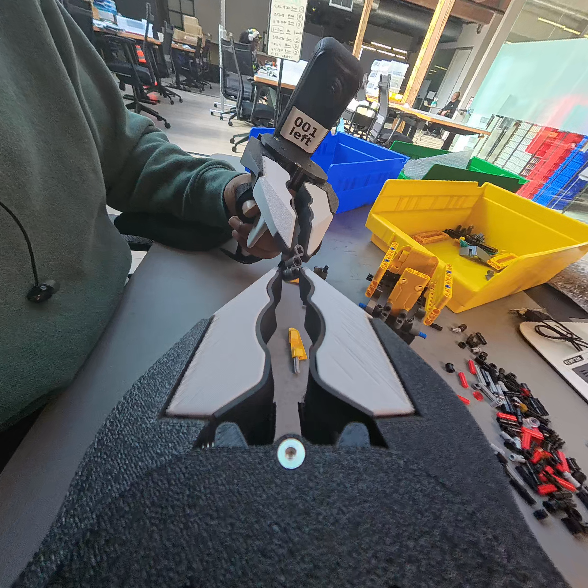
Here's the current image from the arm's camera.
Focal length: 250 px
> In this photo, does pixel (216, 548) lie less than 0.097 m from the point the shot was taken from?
Yep.
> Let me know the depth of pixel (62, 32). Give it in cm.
That's 20.3 cm.
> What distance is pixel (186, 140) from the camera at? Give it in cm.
Pixel (186, 140) sits about 292.1 cm away.
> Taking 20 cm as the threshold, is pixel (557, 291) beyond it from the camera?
Yep.
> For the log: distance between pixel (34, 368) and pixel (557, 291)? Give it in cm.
Estimated: 68.4 cm.
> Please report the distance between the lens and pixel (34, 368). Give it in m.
0.152 m from the camera.
